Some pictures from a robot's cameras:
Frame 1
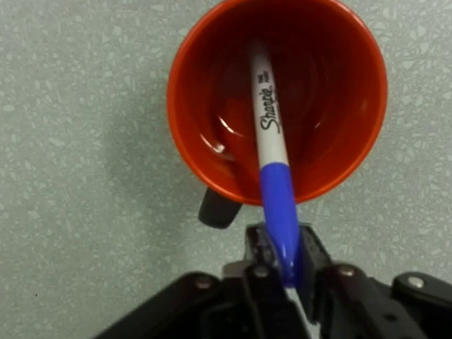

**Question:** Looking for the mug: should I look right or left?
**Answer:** Right.

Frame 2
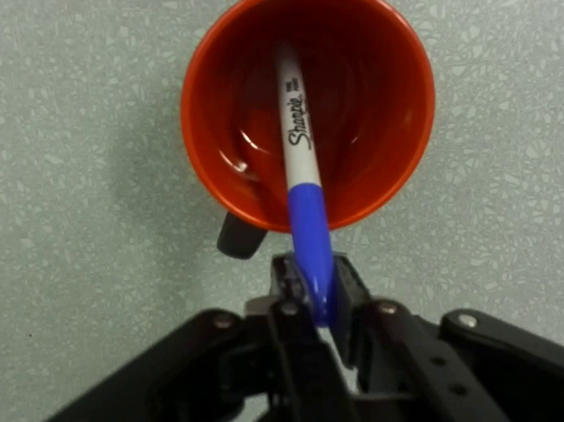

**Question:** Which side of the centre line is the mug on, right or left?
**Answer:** Right.

